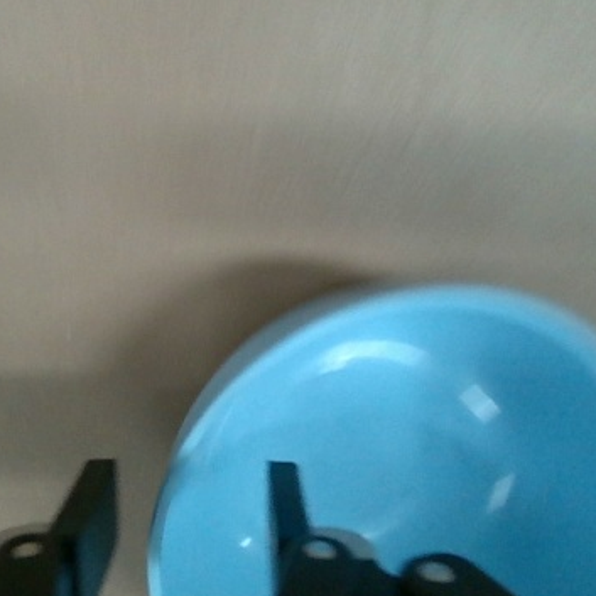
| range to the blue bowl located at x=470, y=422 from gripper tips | 3.6 inches |
